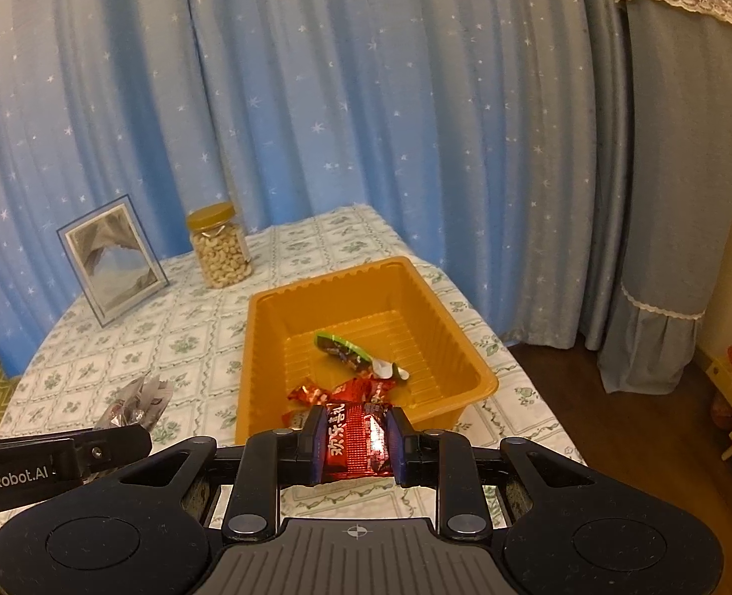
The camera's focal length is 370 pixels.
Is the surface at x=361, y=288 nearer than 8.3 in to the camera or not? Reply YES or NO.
NO.
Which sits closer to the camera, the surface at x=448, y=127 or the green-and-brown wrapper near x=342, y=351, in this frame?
The green-and-brown wrapper near x=342, y=351.
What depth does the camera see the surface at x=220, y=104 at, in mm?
766 mm.
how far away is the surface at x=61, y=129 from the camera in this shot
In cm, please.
67 cm.
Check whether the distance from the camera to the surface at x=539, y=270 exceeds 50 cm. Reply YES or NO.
YES.
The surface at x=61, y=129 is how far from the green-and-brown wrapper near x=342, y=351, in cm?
96 cm.
